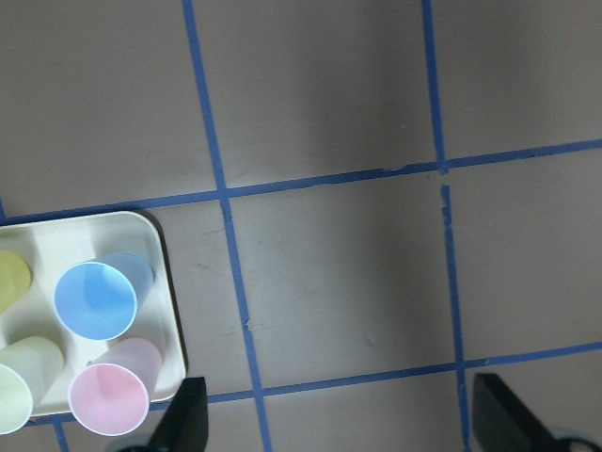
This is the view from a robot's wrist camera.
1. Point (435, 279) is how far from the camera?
Its depth is about 49.8cm.
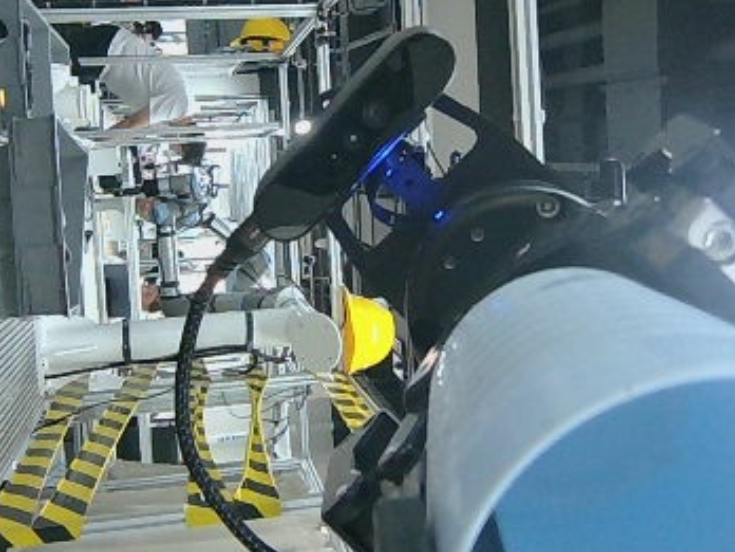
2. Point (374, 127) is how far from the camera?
Its depth is about 31.6cm.
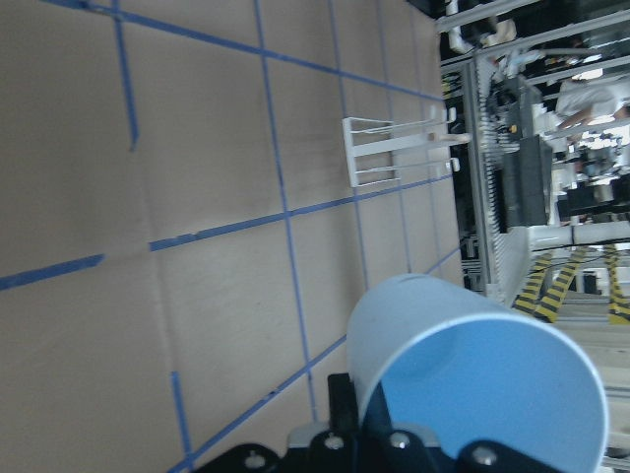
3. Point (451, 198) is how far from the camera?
Its depth is about 148.6cm.
